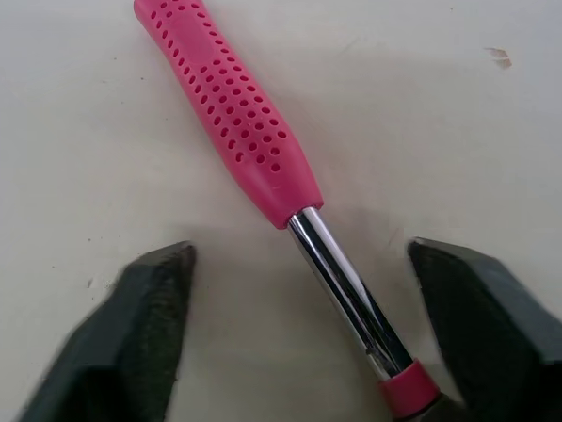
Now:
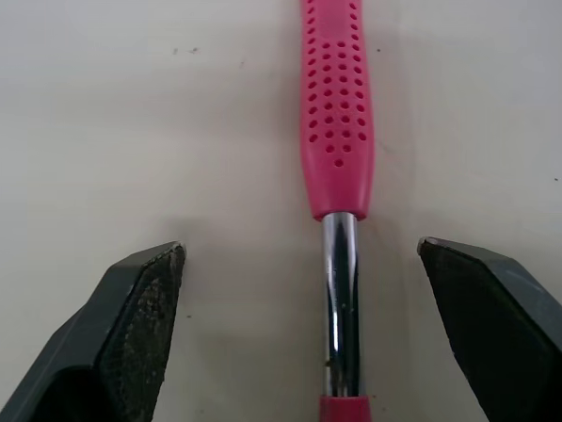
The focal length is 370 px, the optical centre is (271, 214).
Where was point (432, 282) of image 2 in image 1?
on the gripper
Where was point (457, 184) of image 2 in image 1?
out of view
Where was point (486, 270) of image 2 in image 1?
on the gripper
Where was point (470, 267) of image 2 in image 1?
on the gripper
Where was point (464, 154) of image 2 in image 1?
out of view
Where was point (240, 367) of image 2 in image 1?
out of view
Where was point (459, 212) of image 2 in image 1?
out of view
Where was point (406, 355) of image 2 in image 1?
out of view
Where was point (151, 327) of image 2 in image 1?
on the gripper
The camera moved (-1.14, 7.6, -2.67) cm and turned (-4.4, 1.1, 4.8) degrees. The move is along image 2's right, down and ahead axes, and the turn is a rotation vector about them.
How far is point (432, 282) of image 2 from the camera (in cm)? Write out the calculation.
Match in image 1: it moves with the camera, so can't triangulate
Depth ≈ 9.5 cm
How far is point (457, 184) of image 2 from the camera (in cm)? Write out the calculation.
Match in image 1: out of view, so can't triangulate
Depth ≈ 10.9 cm
